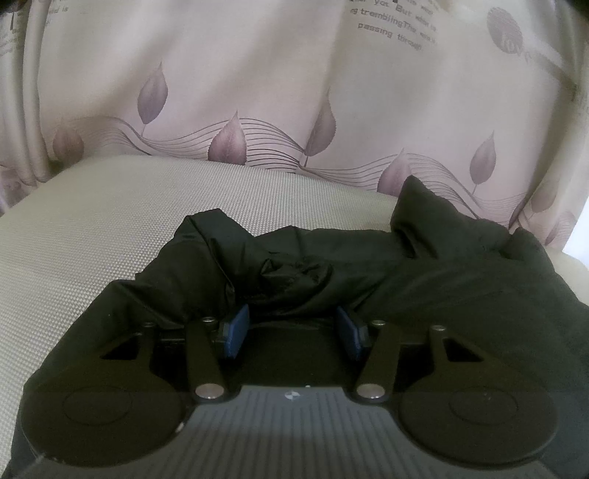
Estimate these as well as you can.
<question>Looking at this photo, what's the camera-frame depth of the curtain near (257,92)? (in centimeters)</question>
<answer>Around 31.8 cm.</answer>
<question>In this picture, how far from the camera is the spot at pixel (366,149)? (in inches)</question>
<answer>Close to 13.4 in.</answer>
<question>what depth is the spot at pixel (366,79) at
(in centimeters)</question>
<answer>About 27.1 cm.</answer>
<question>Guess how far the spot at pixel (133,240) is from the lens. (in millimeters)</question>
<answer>About 220 mm.</answer>
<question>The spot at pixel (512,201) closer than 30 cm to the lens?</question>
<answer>No.</answer>
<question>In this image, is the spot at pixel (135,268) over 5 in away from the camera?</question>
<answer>Yes.</answer>
